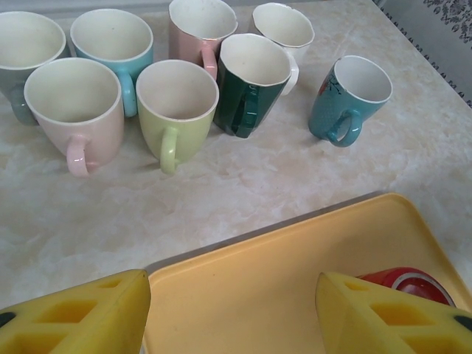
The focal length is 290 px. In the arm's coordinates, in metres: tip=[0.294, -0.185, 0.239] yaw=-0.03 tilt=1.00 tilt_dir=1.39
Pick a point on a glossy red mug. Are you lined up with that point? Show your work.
Glossy red mug: at (403, 283)
Going straight down, the gripper lands at: (177, 326)
Offset right in the image ≈ 0.195 m
Offset up in the image ≈ 0.035 m
Image right, in the arm's axes = (cos(yaw), sin(yaw)) = (cos(-0.03), sin(-0.03)) = (1.000, -0.030)
Image up, in the arm's axes = (-sin(yaw), cos(yaw)) = (0.030, 1.000)
Move = offset right * image right + offset up * image up = 0.195 * (1.000, -0.030) + 0.035 * (0.030, 1.000) = (0.196, 0.029) m
Goal = tip + move = (0.294, -0.185) + (0.196, 0.029) = (0.490, -0.156) m
Distance to move = sqrt(0.196^2 + 0.029^2) = 0.198 m
Lined up (within 0.02 m)? 0.198 >= 0.02, so no
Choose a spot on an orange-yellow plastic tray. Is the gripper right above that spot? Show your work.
Orange-yellow plastic tray: at (295, 251)
Going straight down, the gripper lands at: (177, 326)
Offset right in the image ≈ 0.130 m
Offset up in the image ≈ 0.083 m
Image right, in the arm's axes = (cos(yaw), sin(yaw)) = (cos(-0.03), sin(-0.03)) = (1.000, -0.030)
Image up, in the arm's axes = (-sin(yaw), cos(yaw)) = (0.030, 1.000)
Move = offset right * image right + offset up * image up = 0.130 * (1.000, -0.030) + 0.083 * (0.030, 1.000) = (0.132, 0.079) m
Goal = tip + move = (0.294, -0.185) + (0.132, 0.079) = (0.426, -0.106) m
Distance to move = sqrt(0.132^2 + 0.079^2) = 0.154 m
Lined up (within 0.02 m)? 0.154 >= 0.02, so no
